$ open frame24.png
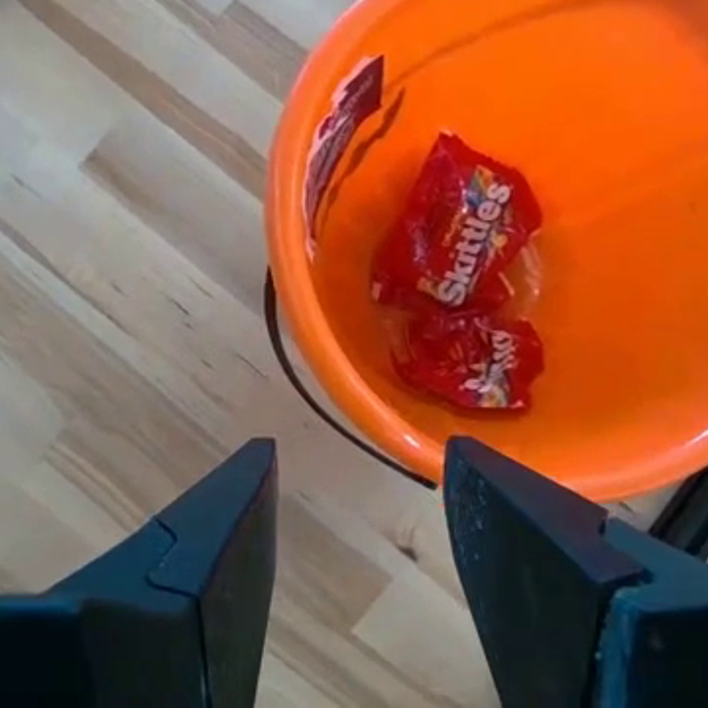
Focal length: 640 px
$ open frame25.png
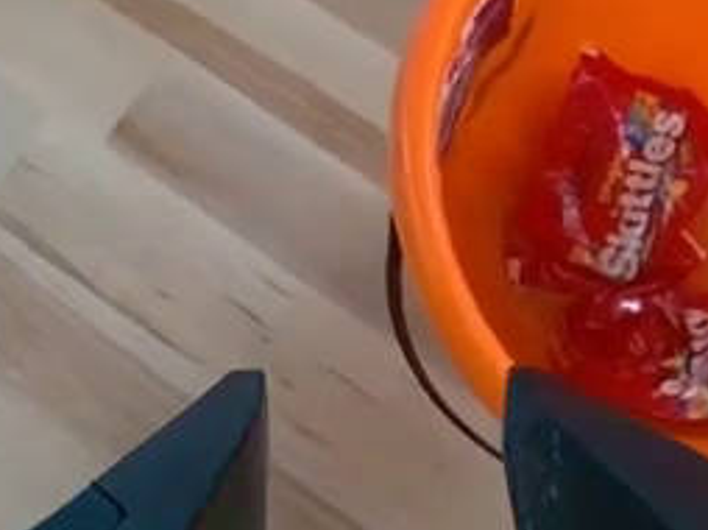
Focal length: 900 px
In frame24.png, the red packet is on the right.
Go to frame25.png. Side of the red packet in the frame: right.
